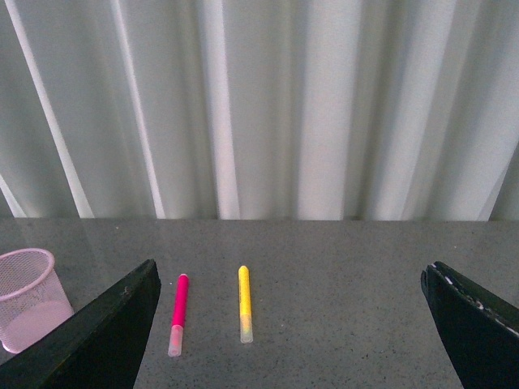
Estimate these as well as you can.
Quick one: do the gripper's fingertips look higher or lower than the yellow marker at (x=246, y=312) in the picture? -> Higher.
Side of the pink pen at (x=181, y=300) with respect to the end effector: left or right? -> Left.
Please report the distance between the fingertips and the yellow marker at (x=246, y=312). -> Around 36.1 cm.
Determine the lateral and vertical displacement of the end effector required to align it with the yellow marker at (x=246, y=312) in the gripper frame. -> Left: 2.7 cm, down: 28.2 cm.
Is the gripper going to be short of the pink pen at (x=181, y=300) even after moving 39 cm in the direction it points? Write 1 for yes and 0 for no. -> 0
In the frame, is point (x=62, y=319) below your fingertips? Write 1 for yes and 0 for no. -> 1.
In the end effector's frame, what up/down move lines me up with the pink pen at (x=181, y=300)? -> Down: 28.1 cm.
